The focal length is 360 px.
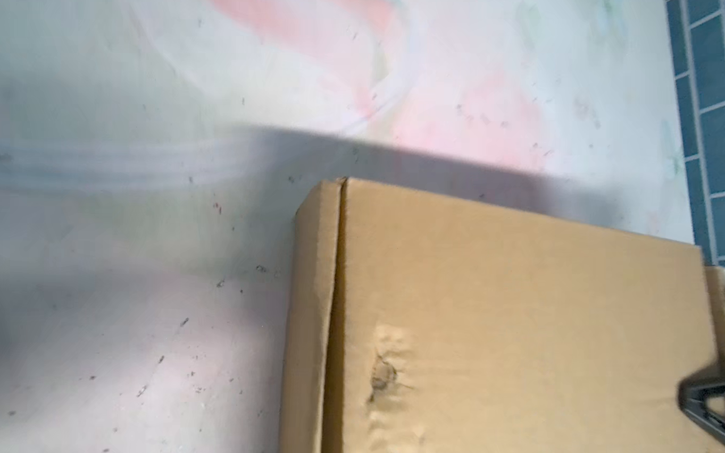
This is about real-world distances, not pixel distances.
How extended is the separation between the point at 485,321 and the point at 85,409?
0.574ft

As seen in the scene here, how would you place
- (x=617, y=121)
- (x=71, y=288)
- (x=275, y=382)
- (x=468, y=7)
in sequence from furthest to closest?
1. (x=617, y=121)
2. (x=468, y=7)
3. (x=275, y=382)
4. (x=71, y=288)

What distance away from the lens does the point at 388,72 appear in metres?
0.255

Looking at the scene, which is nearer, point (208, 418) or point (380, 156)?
point (208, 418)

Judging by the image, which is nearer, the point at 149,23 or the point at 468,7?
the point at 149,23

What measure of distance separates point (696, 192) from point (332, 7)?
2.305 ft

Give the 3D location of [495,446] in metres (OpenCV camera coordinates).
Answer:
(0.061, 0.095, 0.157)

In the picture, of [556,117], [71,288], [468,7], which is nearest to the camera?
[71,288]

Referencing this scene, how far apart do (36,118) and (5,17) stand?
0.119 feet

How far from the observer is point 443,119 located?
28.1 centimetres

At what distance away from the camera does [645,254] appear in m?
0.243

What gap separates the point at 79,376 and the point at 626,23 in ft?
2.172

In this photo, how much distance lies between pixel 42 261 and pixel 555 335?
23.7 cm

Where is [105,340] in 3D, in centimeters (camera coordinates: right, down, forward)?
(-10.4, 4.3, 13.3)

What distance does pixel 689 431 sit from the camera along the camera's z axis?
0.738 ft

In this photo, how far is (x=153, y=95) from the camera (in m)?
0.164

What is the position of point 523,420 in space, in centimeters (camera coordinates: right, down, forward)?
(7.8, 8.8, 16.8)

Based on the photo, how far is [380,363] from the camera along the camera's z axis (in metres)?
0.141

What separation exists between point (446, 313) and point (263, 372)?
0.092m

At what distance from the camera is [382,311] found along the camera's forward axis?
147 millimetres

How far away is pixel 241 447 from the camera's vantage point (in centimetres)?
15.3

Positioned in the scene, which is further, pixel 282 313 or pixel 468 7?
pixel 468 7

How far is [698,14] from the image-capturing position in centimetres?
66.4
